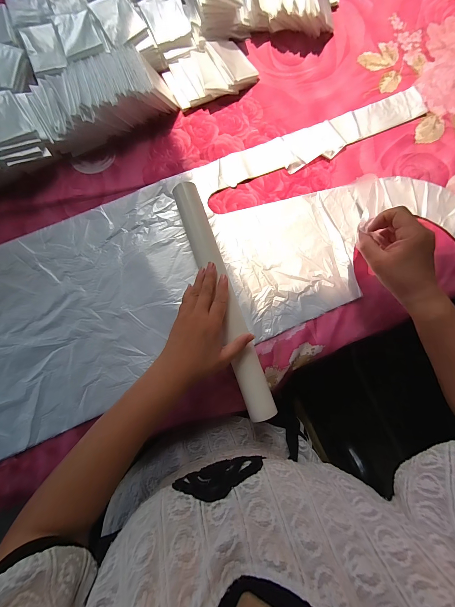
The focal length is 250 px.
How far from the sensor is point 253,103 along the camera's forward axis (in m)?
0.443

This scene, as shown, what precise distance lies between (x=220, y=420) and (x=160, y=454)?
0.346 ft

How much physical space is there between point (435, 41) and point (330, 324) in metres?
0.559

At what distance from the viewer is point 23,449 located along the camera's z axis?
1.145 feet

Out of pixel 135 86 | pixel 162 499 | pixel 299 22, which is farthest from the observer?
pixel 299 22

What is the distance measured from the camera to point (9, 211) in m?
0.406

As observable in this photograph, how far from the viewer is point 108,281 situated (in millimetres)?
399

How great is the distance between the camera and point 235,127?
0.436 metres

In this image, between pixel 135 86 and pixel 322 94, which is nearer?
pixel 135 86

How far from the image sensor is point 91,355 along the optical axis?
37.6cm

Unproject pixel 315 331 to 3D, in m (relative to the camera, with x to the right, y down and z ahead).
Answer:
(0.136, 0.044, 0.389)

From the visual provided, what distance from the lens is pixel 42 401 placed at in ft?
1.192

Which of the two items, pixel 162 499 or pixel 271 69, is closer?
pixel 162 499

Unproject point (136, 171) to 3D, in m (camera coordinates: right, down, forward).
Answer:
(-0.153, -0.221, 0.422)

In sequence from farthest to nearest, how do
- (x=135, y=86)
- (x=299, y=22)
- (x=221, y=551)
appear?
1. (x=299, y=22)
2. (x=135, y=86)
3. (x=221, y=551)

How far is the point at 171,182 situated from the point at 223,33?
0.292m

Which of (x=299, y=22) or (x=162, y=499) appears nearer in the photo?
(x=162, y=499)

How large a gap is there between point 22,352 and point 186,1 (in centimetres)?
64.9

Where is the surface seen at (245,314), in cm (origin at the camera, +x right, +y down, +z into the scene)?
(2.7, 1.6, 38.7)

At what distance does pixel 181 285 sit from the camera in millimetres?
397

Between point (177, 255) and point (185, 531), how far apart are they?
0.335 m

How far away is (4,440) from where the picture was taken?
0.347 m

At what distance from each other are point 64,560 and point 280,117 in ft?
2.078
